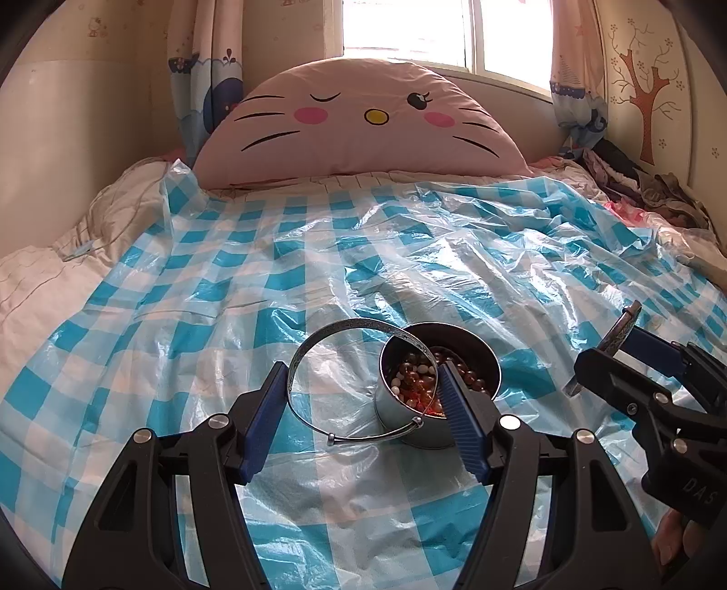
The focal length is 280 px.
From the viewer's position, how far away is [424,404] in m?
0.192

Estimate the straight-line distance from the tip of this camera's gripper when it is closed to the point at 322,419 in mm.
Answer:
100

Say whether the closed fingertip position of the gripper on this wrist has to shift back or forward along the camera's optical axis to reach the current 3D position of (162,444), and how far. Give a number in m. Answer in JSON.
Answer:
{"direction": "back", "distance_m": 0.067}

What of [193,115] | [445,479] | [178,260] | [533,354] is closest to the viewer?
[445,479]

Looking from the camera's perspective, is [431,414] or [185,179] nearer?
[431,414]

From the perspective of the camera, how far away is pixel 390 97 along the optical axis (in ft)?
2.295

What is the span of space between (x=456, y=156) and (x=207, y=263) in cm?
74.1

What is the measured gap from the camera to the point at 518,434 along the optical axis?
67 millimetres

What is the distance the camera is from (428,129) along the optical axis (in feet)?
2.364

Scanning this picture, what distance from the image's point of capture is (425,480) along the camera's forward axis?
16.3cm

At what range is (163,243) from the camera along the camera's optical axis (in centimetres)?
44.5

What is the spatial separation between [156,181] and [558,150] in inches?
65.35

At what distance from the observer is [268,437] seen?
0.087m

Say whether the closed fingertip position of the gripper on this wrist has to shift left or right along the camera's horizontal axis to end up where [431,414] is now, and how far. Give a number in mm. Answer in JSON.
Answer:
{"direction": "right", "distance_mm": 49}

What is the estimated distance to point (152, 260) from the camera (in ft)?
1.312

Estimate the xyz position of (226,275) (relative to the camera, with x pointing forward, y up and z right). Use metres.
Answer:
(0.394, 0.030, -0.205)

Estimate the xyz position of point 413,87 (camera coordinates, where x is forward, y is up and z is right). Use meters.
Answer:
(0.706, 0.668, 0.169)

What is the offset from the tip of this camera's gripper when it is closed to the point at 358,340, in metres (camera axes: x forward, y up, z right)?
(0.145, -0.009, -0.002)

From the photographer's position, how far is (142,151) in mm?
755

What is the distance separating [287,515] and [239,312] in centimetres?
22.6

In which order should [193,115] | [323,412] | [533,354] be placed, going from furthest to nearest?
1. [193,115]
2. [533,354]
3. [323,412]

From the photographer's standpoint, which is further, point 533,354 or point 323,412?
point 533,354

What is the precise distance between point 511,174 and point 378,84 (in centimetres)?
52.0

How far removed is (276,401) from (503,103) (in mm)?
1363

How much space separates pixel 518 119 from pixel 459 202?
31.99 inches

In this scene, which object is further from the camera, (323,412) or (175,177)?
(175,177)

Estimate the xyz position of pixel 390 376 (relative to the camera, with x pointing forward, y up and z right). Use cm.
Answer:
(22.1, -6.6, 2.4)
